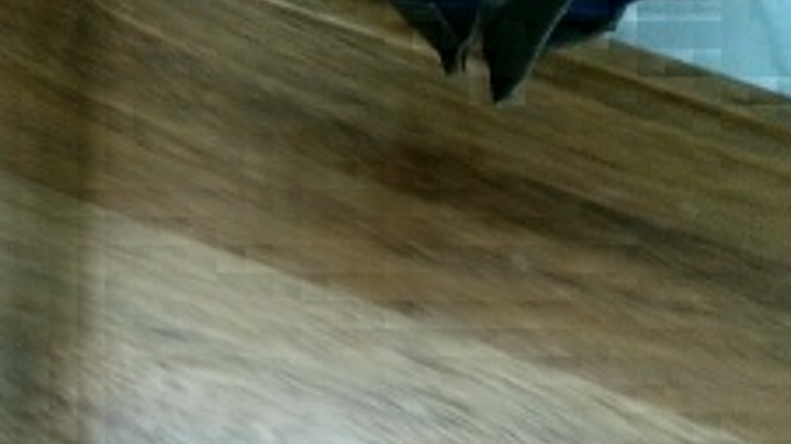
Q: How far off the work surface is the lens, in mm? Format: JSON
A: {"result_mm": 199}
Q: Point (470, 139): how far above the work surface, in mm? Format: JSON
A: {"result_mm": 0}
